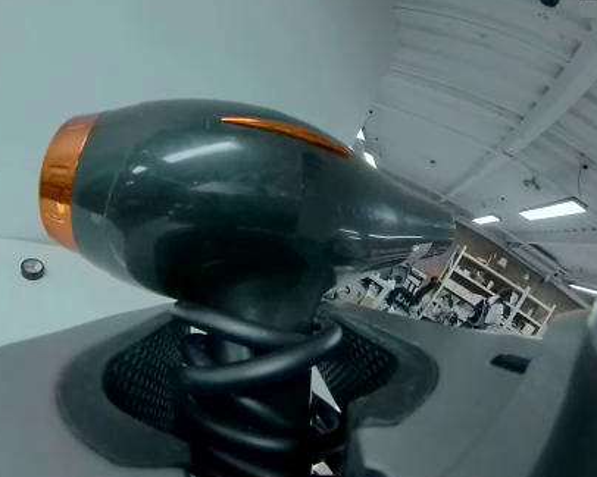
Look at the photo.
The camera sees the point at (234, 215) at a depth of 6.4 cm.
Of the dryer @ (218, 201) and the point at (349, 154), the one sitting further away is the point at (349, 154).
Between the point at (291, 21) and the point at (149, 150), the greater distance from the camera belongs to the point at (291, 21).
